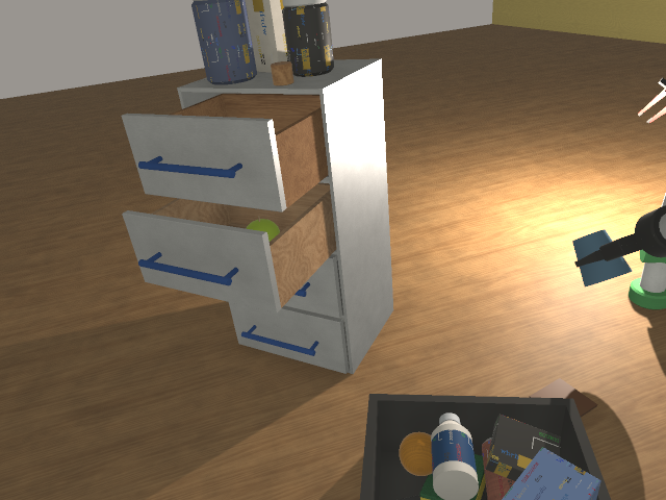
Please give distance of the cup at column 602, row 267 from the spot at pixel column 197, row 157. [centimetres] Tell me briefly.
The distance is about 73.5 cm.

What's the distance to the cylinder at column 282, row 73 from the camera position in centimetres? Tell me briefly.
76.9 cm, roughly.

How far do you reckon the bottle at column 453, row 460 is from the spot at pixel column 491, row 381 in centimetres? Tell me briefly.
My estimate is 33.5 cm.

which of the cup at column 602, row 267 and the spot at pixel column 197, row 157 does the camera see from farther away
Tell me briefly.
The cup at column 602, row 267 is deeper.

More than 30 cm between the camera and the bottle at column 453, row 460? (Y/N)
Y.

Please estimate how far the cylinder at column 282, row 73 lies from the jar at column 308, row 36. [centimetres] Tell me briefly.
I'd say 7.6 cm.

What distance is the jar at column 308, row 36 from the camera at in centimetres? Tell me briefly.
It's 78.7 cm away.

